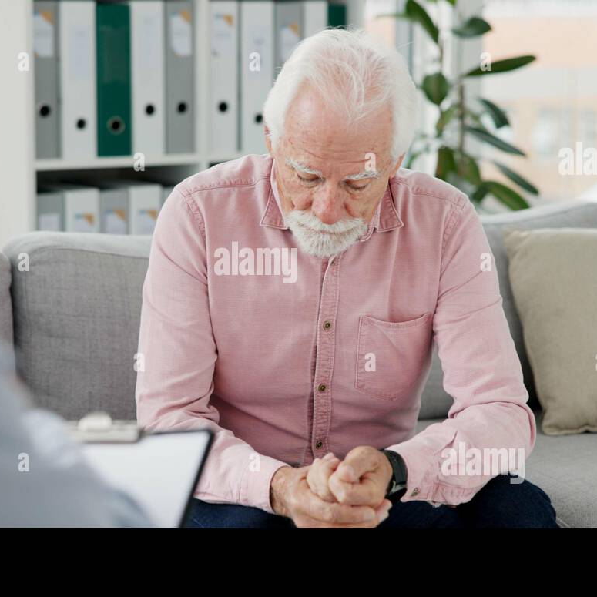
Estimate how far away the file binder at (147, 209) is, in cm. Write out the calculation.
Opposite edges: (145, 184), (145, 235)
Real size: about 13.4 cm
Size in the image = 235 - 184 = 51 px
Focal length: about 1000 px
Depth = focal length * real size / size in the image = 1000 * 13.4 / 51 = 262.7 cm
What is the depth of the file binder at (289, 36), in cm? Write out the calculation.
Opposite edges: (277, 1), (277, 72)
Real size: about 19.6 cm
Size in the image = 72 - 1 = 71 px
Depth = focal length * real size / size in the image = 1000 * 19.6 / 71 = 276.1 cm
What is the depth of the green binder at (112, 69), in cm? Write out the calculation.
Opposite edges: (112, 1), (115, 156)
Real size: about 39.9 cm
Size in the image = sqrt((115 - 112)^2 + (156 - 1)^2) = 155 px
Depth = focal length * real size / size in the image = 1000 * 39.9 / 155 = 257.4 cm
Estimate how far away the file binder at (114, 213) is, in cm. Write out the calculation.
Opposite edges: (115, 188), (116, 234)
Real size: about 12.2 cm
Size in the image = sqrt((116 - 115)^2 + (234 - 188)^2) = 46 px
Depth = focal length * real size / size in the image = 1000 * 12.2 / 46 = 265.2 cm
